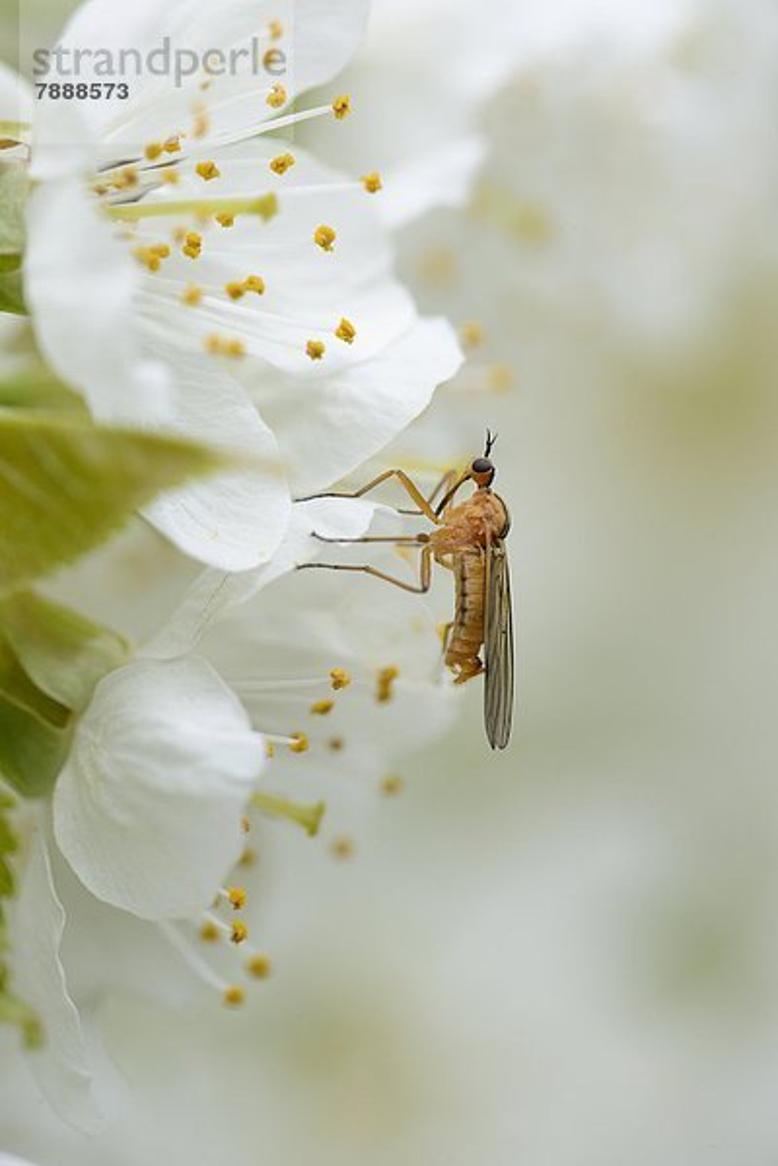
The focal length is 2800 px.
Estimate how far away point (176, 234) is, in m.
0.088
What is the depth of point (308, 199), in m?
0.091
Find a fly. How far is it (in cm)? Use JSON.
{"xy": [471, 576], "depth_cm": 9.8}
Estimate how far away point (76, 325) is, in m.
0.073
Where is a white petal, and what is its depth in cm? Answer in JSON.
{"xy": [150, 381], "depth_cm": 7.4}
